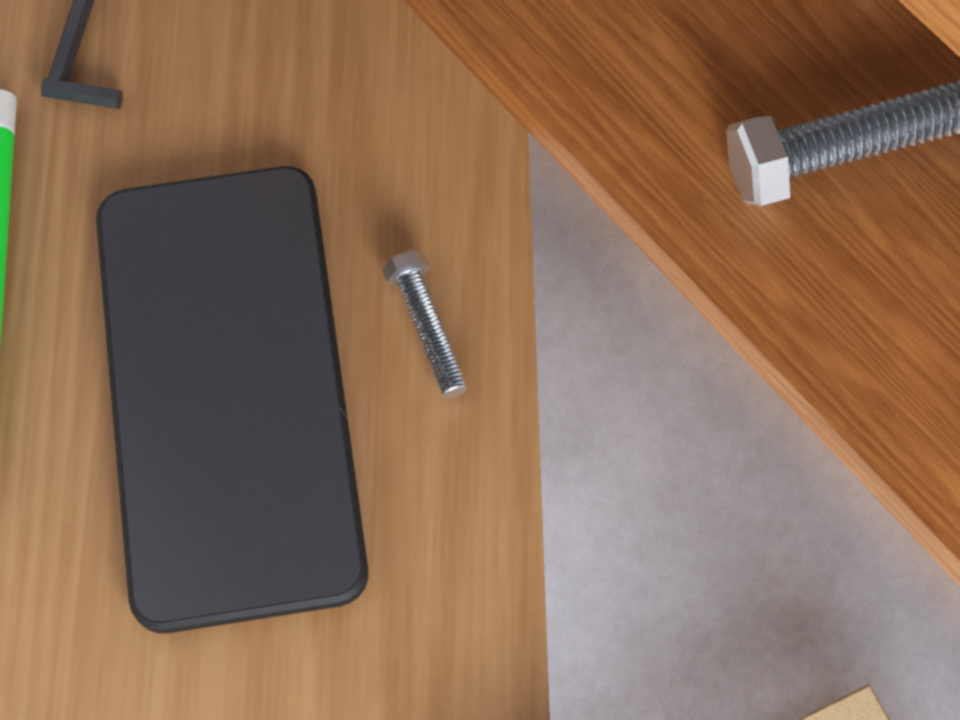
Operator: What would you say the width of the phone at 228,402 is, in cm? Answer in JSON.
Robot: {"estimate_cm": 6.8}
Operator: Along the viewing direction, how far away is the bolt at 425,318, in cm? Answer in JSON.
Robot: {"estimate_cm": 54.6}
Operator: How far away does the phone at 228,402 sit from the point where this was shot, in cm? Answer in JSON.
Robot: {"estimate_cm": 53.8}
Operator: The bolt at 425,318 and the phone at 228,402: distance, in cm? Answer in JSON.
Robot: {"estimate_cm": 6.4}
